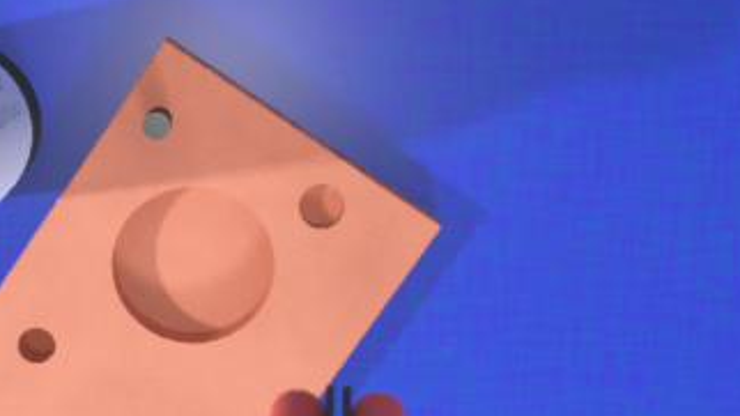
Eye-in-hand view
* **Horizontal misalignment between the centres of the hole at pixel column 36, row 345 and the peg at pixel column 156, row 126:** 6.9cm
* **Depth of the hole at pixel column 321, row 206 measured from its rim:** 0.5cm
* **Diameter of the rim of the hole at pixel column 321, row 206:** 1.2cm
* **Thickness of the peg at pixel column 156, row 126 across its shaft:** 0.7cm
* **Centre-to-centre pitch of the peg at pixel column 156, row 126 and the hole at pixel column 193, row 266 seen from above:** 4.0cm
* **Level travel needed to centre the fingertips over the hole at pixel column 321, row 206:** 1.4cm
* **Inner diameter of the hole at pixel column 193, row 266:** 4.3cm
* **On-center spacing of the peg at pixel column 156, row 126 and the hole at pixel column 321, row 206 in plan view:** 4.8cm
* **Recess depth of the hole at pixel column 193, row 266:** 0.9cm
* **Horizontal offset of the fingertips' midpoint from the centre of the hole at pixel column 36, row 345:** 8.1cm
